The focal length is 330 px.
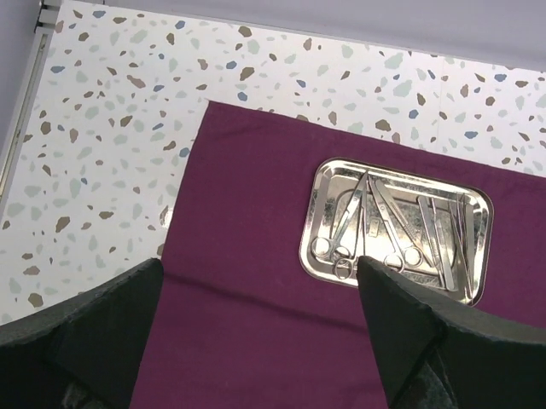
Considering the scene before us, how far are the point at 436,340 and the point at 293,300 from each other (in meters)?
0.36

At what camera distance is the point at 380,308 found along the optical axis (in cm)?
11.7

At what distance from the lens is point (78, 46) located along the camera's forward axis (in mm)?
478

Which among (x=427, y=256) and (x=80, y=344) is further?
(x=427, y=256)

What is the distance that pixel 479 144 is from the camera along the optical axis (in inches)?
18.48

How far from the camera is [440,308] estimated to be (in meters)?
0.09

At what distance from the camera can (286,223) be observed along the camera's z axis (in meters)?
0.45

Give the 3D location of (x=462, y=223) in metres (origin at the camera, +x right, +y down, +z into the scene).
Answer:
(0.250, 0.022, 0.447)

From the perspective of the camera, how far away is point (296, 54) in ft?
1.59

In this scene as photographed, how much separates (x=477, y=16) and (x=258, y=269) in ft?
1.42

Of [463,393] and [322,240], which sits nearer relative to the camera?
[463,393]

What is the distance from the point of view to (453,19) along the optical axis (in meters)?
0.44

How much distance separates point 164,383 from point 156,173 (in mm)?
272

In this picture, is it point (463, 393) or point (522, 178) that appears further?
point (522, 178)

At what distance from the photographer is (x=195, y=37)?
484mm

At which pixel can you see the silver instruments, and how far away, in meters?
[383, 210], 0.448 meters

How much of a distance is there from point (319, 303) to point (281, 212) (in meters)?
0.13

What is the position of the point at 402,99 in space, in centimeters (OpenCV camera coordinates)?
(17.8, -15.6, 47.7)
